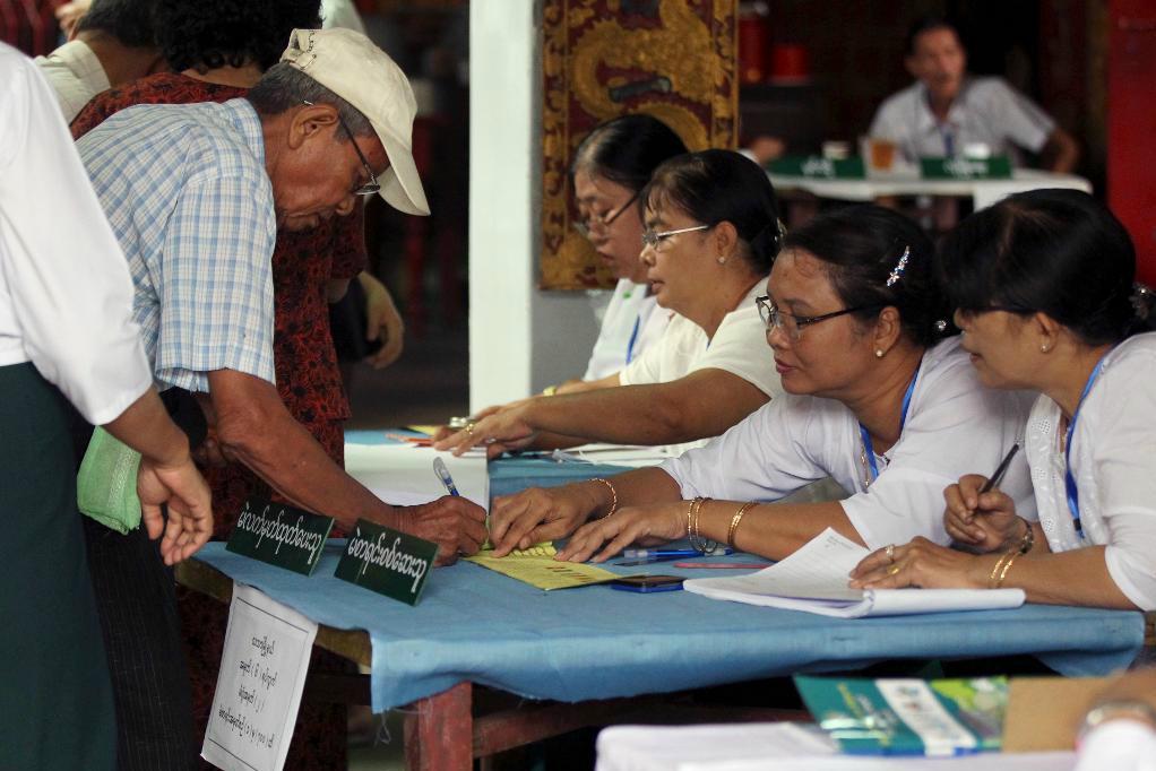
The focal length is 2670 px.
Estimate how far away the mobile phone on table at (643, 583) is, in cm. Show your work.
Edge pixels: (610, 585), (683, 582)
Physical span: about 10.8 cm
Apparent span = sqrt((683 - 610)^2 + (585 - 582)^2) = 73 px
Distance from the camera = focal length * physical span / apparent span = 2670 * 10.8 / 73 = 395.0 cm
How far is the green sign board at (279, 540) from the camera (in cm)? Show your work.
Edge pixels: (236, 520), (324, 548)
Physical span: about 14.2 cm
Apparent span = sqrt((324 - 236)^2 + (548 - 520)^2) = 92 px
Distance from the camera = focal length * physical span / apparent span = 2670 * 14.2 / 92 = 412.1 cm
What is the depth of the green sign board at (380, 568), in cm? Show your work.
Edge pixels: (344, 546), (428, 577)
Physical span: about 12.6 cm
Apparent span = sqrt((428 - 344)^2 + (577 - 546)^2) = 90 px
Distance from the camera = focal length * physical span / apparent span = 2670 * 12.6 / 90 = 373.8 cm
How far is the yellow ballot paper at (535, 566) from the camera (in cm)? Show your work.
Edge pixels: (468, 558), (621, 577)
Physical span: about 24.3 cm
Apparent span = sqrt((621 - 468)^2 + (577 - 558)^2) = 154 px
Distance from the camera = focal length * physical span / apparent span = 2670 * 24.3 / 154 = 421.3 cm
